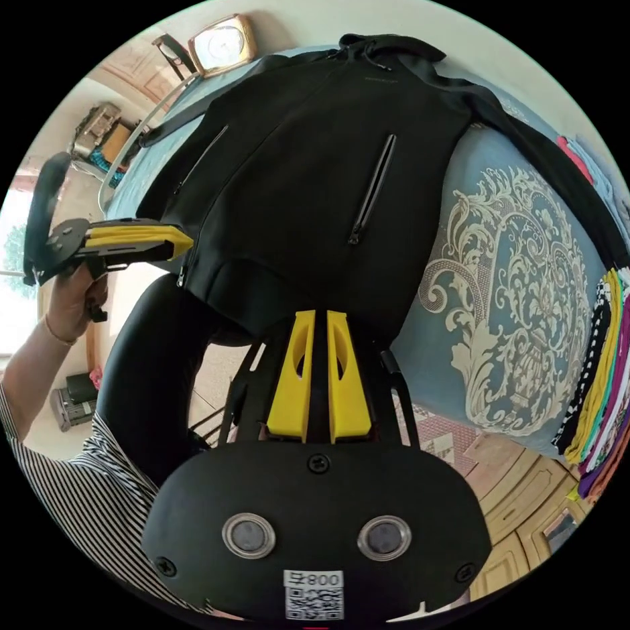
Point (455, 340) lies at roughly 0.18 metres from the camera.
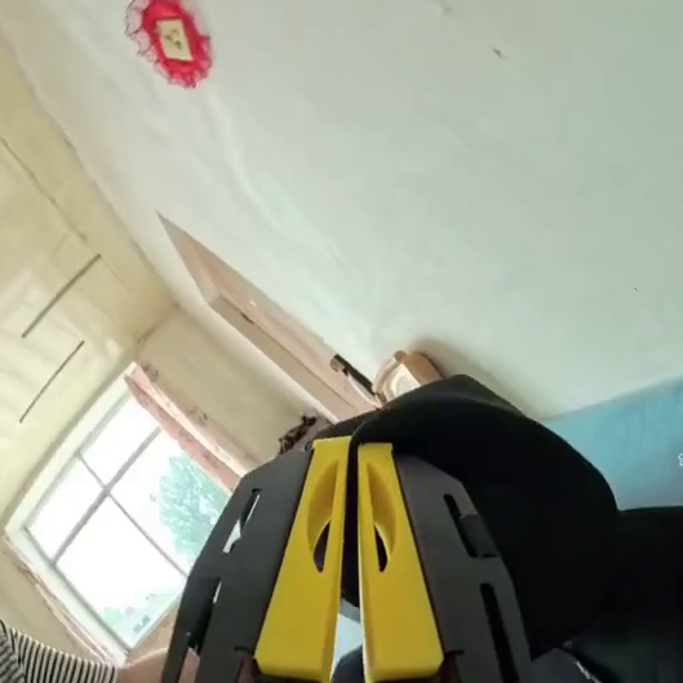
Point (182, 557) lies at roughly 3.00 metres from the camera.
